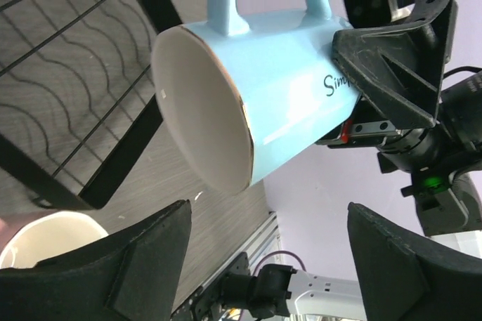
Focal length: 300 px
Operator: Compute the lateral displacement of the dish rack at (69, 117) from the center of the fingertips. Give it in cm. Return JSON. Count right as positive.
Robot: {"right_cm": -21.2}
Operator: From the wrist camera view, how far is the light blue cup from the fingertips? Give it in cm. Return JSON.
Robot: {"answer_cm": 5.6}
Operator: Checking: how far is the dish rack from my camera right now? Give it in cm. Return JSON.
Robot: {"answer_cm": 31.7}
